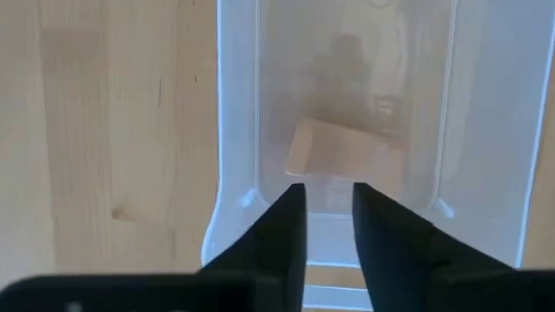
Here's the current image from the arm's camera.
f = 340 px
<question>How far away does the spot at pixel <488, 188> sit from the point where this was shot? Tell me briefly.</question>
<answer>8.3 inches.</answer>
<question>Give me the range from the camera to the spot at pixel <132, 207>. Answer in a sentence.</question>
<answer>The spot at pixel <132, 207> sits about 9.9 inches away.</answer>
<question>Give the depth of the spot at pixel <508, 85> relative to the camera. Answer in a sentence.</question>
<answer>The depth is 7.7 inches.</answer>
<question>How much distance separates the camera from the spot at pixel <277, 247>? Answer in a sentence.</question>
<answer>It's about 2.6 inches away.</answer>
